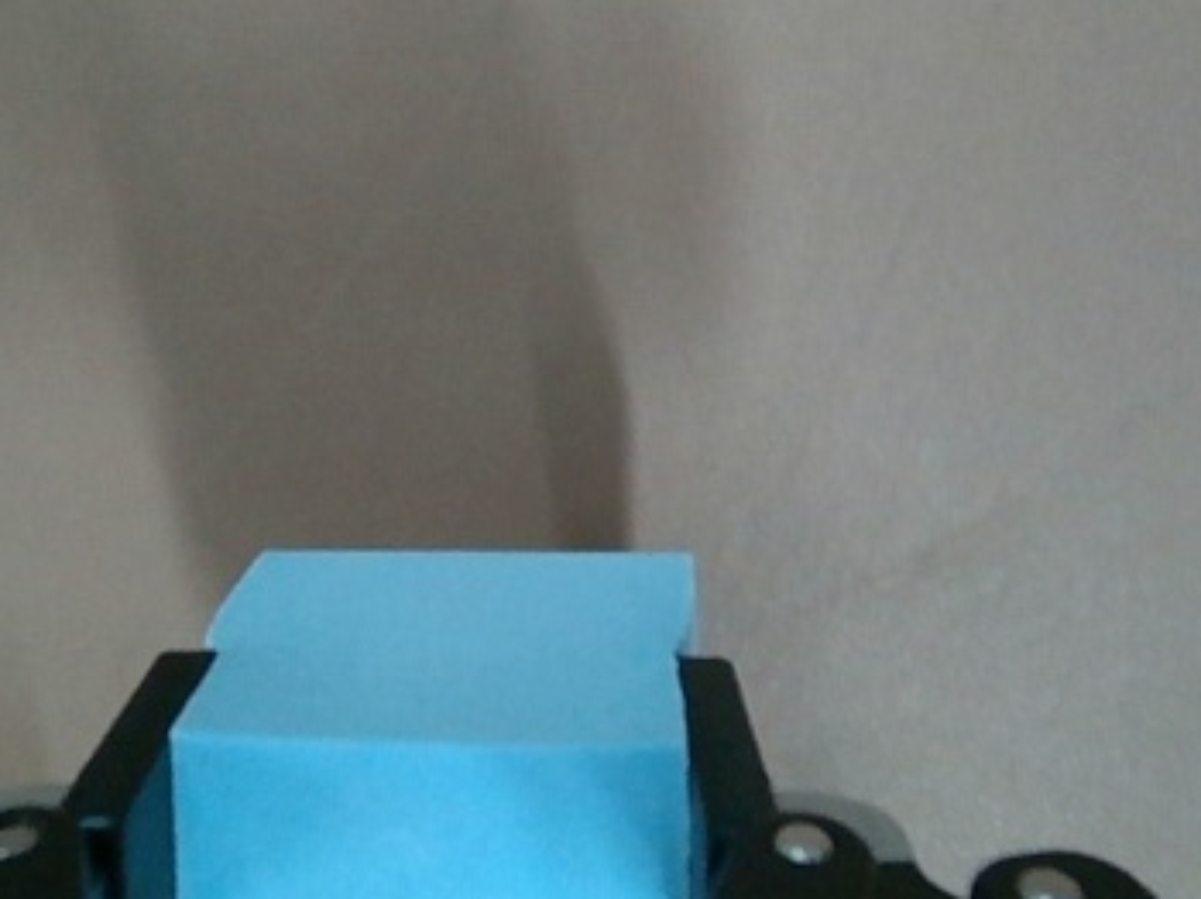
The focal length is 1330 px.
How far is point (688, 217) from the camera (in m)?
0.209
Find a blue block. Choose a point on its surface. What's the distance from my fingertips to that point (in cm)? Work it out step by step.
Where the fingertips would meet: at (442, 781), depth ≈ 16.4 cm
Blue block: at (427, 742), depth ≈ 12.9 cm
Ahead = object depth - fingertip depth = 12.9 - 16.4 = -3.5 cm
Right of the fingertips ≈ 0.1 cm
Down from the fingertips ≈ -1.7 cm
Total distance = √(ahead² + right² + down²) = √((-3.5)² + 0.1² + (-1.7)²) = 3.9 cm
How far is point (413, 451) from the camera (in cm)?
22.0
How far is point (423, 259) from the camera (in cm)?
21.3
